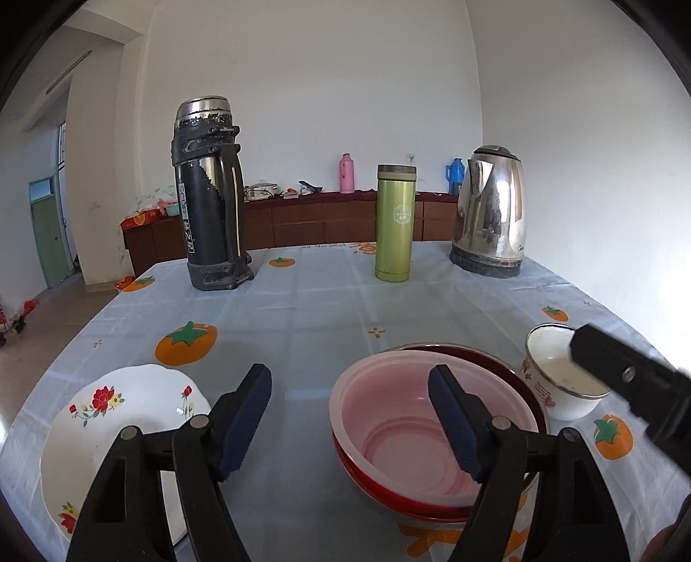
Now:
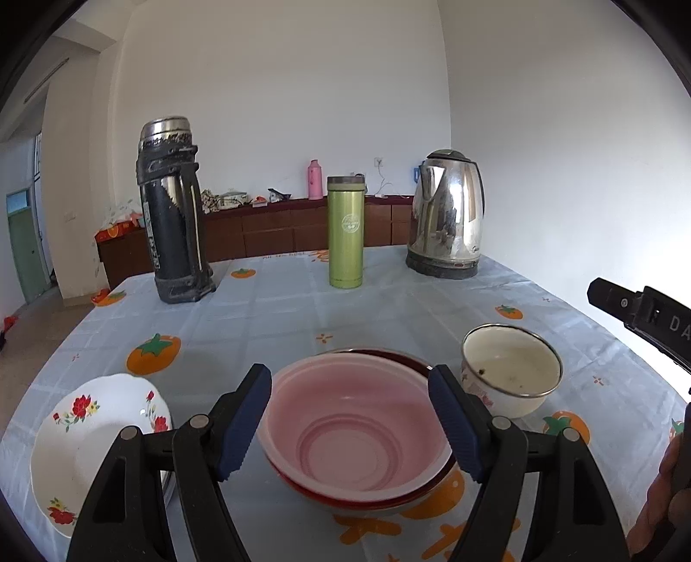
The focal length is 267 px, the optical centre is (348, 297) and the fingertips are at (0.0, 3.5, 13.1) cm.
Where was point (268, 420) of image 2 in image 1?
[342, 416]
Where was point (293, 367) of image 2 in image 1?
[364, 362]
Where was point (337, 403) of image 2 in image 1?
[409, 403]
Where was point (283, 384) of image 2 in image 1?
[355, 379]
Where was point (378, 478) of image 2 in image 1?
[450, 483]
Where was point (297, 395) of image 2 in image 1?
[369, 392]
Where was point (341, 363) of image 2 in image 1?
[413, 361]
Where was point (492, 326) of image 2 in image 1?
[549, 326]
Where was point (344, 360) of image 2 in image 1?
[415, 358]
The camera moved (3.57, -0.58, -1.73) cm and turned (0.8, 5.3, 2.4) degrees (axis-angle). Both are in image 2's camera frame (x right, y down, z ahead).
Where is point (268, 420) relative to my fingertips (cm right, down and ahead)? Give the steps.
Match in image 1: (342, 416)
Lens distortion: too large to triangulate
Depth ~ 14.0 cm
Right of the camera ~ -4.7 cm
Down from the camera ~ 7.2 cm
Offset = (right, down, depth) - fingertips = (-4.7, 7.2, 14.0) - (0.0, 3.5, 13.1) = (-4.7, 3.7, 0.9) cm
Would closing now pinch that exact spot? no
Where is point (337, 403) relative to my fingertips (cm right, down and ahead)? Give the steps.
Match in image 1: (409, 403)
Lens distortion: too large to triangulate
Depth ~ 18.1 cm
Right of the camera ~ -0.8 cm
Down from the camera ~ 7.6 cm
Offset = (right, down, depth) - fingertips = (-0.8, 7.6, 18.1) - (0.0, 3.5, 13.1) = (-0.8, 4.1, 5.0) cm
Would closing now pinch that exact spot? no
